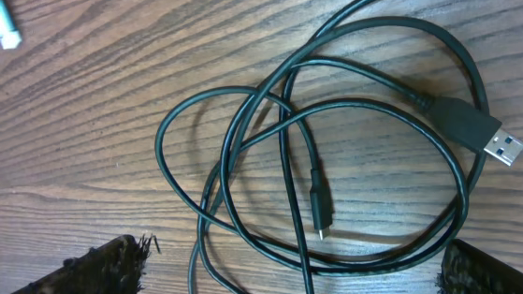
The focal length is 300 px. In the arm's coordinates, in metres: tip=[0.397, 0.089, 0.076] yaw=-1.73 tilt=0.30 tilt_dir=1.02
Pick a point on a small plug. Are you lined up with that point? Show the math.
Small plug: at (321, 198)
Where the gripper would land: (337, 160)
Error right in the image ≈ -0.008 m
Error up in the image ≈ -0.022 m
Image right, in the arm's axes = (cos(yaw), sin(yaw)) = (cos(-1.73), sin(-1.73)) = (-0.159, -0.987)
Image up, in the arm's axes = (-sin(yaw), cos(yaw)) = (0.987, -0.159)
Move = error right × image right + error up × image up = -0.008 × (-0.159, -0.987) + (-0.022) × (0.987, -0.159) = (-0.020, 0.011) m
New position = tip + move = (0.397, 0.089) + (-0.020, 0.011) = (0.377, 0.100) m
Distance to move = √((-0.020)² + 0.011²) = 0.023 m
Lined up (within 0.02 m)? 0.023 ≥ 0.02, so no
